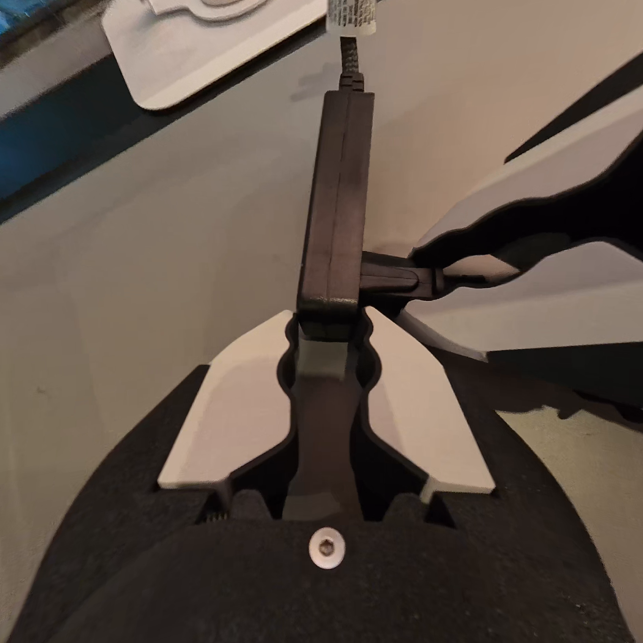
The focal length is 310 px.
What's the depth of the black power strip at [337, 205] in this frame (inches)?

Roughly 5.0 in.

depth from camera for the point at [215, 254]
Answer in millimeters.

185 mm or so.

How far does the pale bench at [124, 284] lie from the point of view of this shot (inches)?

Roughly 7.6 in.

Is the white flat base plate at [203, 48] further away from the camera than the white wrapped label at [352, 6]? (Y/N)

Y

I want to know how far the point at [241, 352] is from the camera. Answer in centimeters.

Approximately 10.0 cm.

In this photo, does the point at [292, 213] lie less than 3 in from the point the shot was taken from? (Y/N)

N

